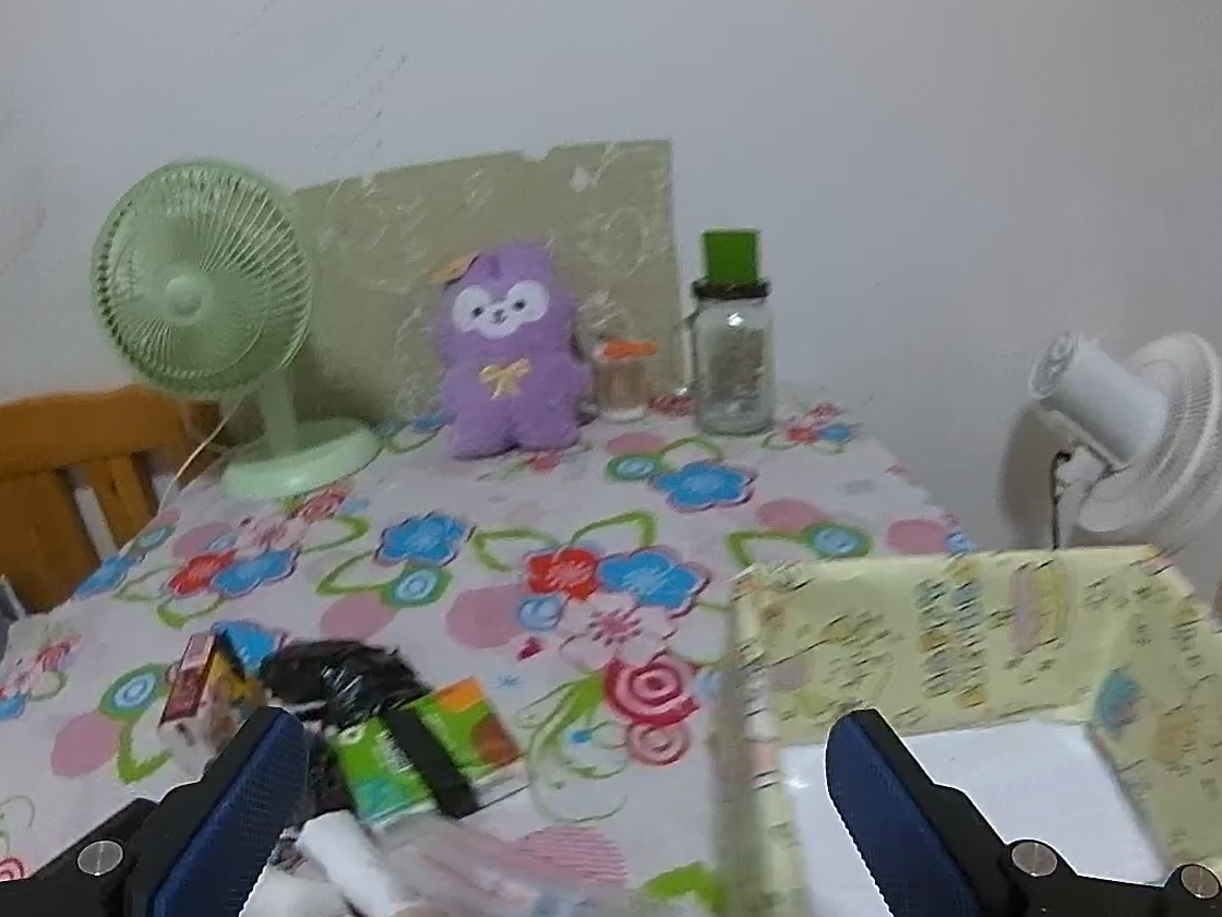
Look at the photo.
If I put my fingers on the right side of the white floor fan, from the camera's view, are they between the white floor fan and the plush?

no

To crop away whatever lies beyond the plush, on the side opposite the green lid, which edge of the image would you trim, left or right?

left

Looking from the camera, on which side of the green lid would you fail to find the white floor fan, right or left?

left

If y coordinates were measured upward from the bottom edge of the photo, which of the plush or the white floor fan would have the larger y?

the plush

